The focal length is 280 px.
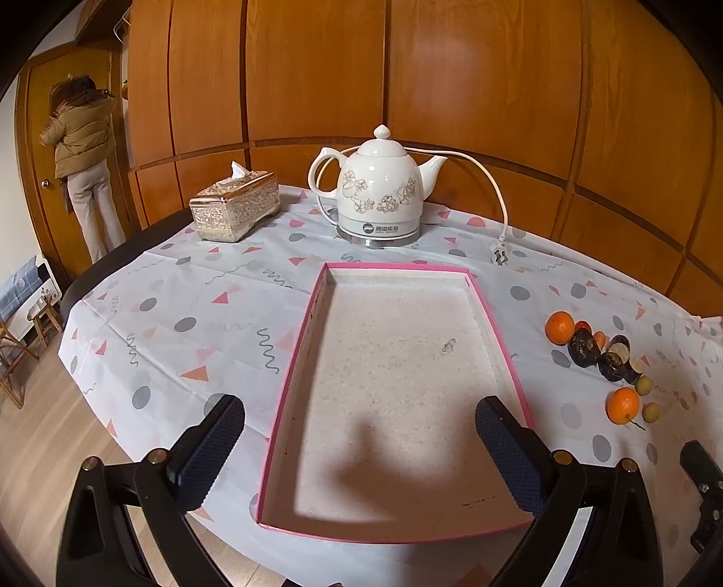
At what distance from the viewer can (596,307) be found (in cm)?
33.5

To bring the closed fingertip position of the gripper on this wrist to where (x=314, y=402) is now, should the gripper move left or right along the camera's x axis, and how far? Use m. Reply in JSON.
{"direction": "left", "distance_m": 0.037}

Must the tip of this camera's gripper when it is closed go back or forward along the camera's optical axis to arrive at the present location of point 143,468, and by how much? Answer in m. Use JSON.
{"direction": "back", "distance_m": 0.077}

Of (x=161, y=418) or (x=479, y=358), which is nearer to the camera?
(x=161, y=418)

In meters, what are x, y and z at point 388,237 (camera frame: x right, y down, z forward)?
(0.048, -0.125, 0.435)

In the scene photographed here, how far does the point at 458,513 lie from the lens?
0.15m

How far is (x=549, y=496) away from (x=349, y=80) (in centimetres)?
64.2

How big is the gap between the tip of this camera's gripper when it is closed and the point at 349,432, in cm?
8.9

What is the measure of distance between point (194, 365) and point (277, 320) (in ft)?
0.34

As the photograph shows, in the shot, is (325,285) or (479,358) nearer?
(479,358)

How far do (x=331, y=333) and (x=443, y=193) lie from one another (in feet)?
1.28

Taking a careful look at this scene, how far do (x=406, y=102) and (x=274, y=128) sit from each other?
12.67 inches

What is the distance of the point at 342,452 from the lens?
187mm

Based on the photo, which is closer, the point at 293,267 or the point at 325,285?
the point at 325,285

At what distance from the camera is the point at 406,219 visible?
1.387 ft

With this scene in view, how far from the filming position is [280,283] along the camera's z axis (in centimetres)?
35.8

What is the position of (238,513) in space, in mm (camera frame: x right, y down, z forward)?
(-86, 142, 147)

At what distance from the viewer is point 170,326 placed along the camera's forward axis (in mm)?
290

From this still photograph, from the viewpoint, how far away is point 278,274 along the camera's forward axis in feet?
1.23

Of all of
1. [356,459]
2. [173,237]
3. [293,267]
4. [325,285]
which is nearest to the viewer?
[356,459]

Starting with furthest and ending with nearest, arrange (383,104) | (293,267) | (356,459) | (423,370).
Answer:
1. (383,104)
2. (293,267)
3. (423,370)
4. (356,459)

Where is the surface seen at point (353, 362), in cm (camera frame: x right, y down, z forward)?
(-0.5, 4.4, 25.5)

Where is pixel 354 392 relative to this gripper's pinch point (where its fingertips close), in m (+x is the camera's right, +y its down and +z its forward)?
(-0.004, 0.031, 0.099)

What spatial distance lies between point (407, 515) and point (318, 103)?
2.230 feet

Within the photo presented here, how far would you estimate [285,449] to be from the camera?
0.18 metres

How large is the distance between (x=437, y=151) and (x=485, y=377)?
0.43 metres

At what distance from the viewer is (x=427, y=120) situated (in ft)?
1.38
